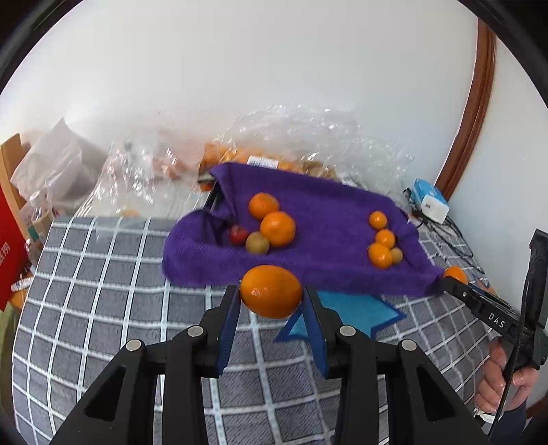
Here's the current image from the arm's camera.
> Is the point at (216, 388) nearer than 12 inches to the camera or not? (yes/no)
Yes.
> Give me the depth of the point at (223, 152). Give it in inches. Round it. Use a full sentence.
Seen from the camera, the point at (223, 152) lies at a depth of 15 inches.
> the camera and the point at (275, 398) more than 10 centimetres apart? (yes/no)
Yes.
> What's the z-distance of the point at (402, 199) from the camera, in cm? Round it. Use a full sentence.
In this image, the depth of the point at (402, 199) is roughly 46 centimetres.
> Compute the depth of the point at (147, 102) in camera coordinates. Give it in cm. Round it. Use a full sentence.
The point at (147, 102) appears at a camera distance of 34 centimetres.
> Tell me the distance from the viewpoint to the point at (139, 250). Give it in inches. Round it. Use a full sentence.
From where the picture was taken, the point at (139, 250) is about 8 inches away.
